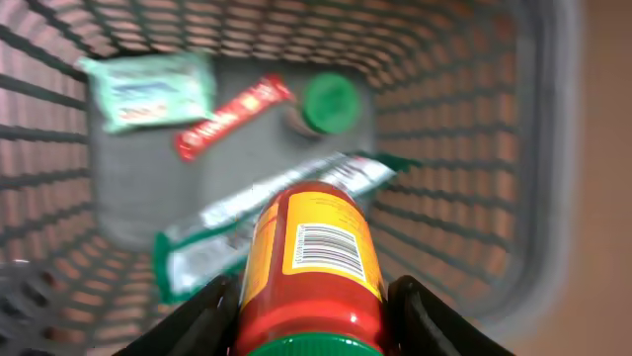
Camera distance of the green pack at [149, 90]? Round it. approx. 34 centimeters
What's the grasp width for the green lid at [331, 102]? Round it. approx. 7 centimeters
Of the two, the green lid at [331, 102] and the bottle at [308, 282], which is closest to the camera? the bottle
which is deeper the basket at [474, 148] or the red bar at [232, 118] the red bar
